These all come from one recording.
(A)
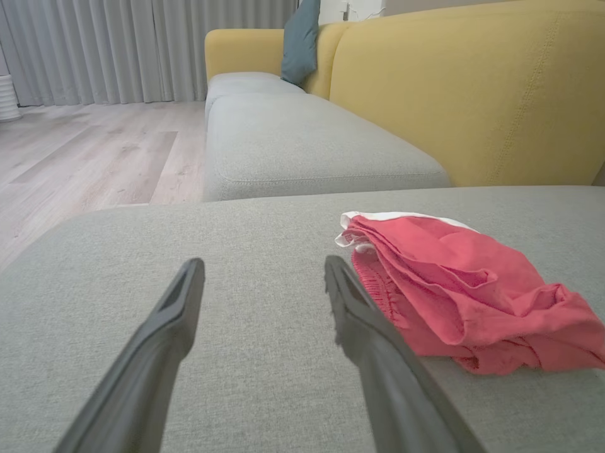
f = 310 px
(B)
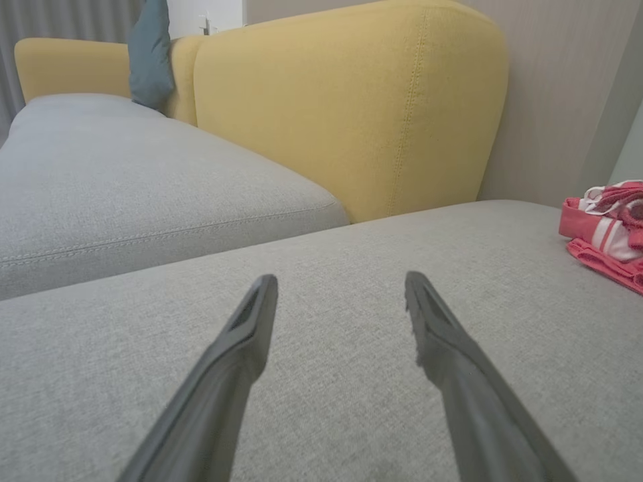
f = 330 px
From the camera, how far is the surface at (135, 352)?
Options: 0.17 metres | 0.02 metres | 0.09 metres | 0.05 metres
0.17 metres
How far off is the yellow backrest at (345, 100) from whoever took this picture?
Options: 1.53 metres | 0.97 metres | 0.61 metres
0.61 metres
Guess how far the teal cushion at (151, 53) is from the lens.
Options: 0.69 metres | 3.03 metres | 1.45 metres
1.45 metres
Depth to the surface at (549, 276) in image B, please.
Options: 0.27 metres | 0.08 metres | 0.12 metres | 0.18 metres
0.27 metres
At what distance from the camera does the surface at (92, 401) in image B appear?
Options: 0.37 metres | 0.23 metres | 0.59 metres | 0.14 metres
0.14 metres
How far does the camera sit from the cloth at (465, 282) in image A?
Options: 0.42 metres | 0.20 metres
0.20 metres
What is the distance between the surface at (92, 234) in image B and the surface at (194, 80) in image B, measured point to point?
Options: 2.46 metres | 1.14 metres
1.14 metres
